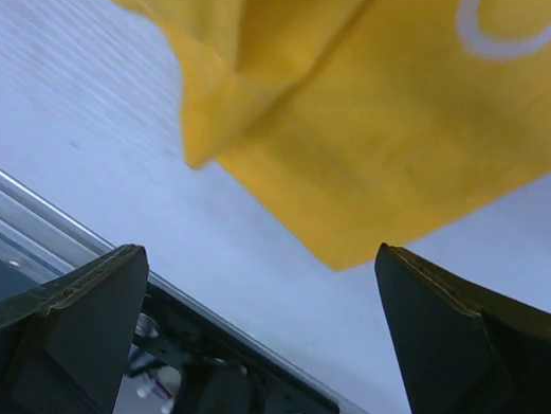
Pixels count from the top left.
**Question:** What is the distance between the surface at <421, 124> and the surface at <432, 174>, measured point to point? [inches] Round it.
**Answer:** 1 inch

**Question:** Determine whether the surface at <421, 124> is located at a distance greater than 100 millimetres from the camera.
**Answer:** yes

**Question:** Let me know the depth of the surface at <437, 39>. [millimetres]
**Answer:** 166 millimetres

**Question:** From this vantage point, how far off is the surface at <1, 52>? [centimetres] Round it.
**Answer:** 21 centimetres

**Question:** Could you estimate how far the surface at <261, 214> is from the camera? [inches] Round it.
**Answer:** 9 inches

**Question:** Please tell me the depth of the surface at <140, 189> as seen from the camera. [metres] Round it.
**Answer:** 0.25 metres

